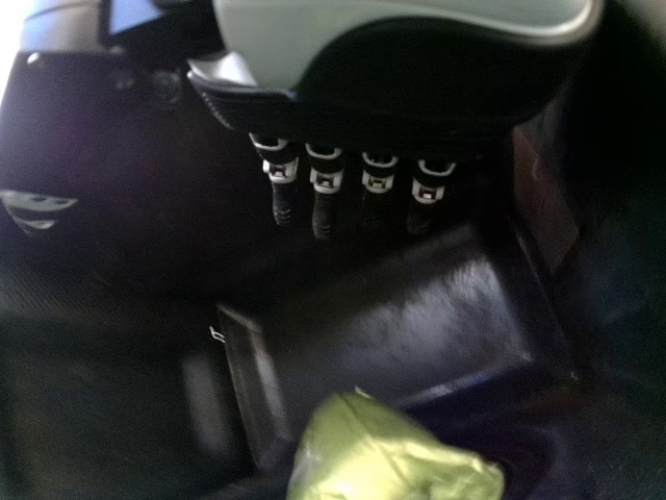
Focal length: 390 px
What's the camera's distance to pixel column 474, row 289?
310 mm
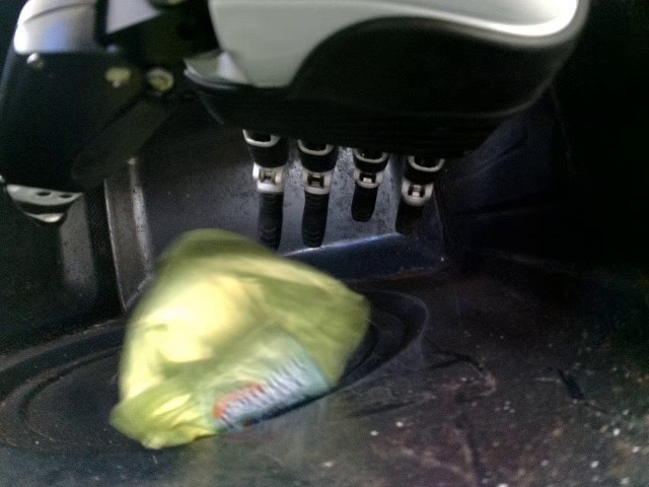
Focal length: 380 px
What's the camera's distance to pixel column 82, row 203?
283 mm
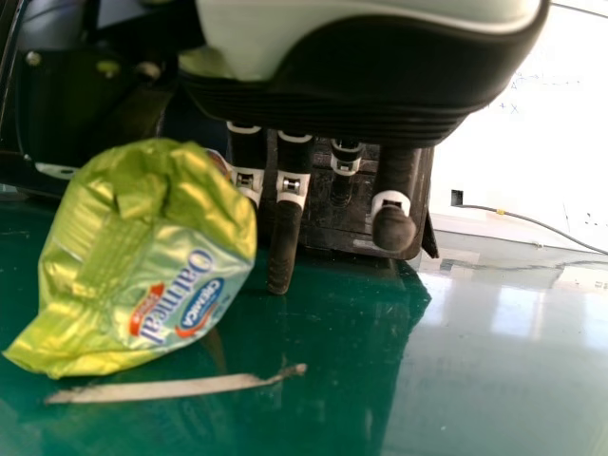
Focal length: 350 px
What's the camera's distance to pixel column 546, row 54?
633 mm
